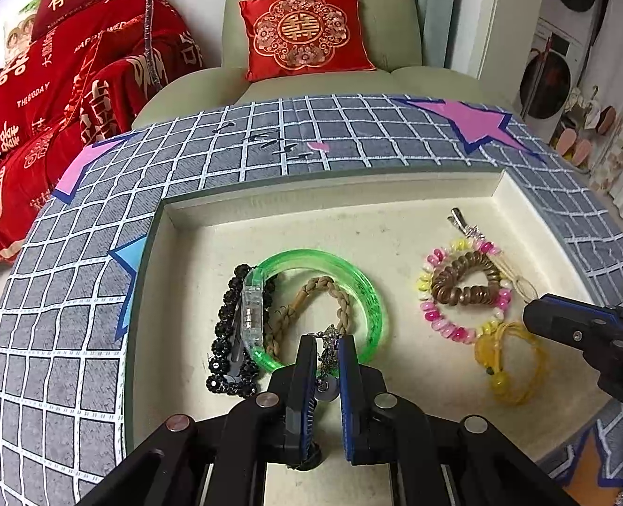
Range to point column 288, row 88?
~701 mm
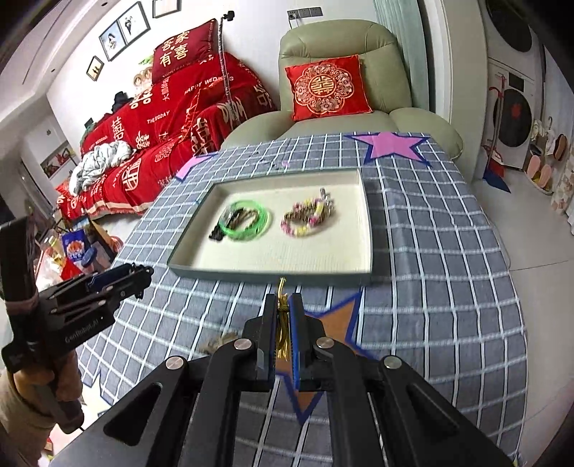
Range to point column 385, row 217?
~307 mm
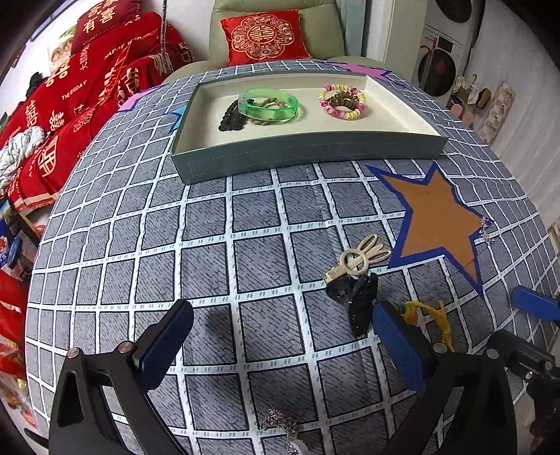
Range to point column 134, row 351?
~60 mm
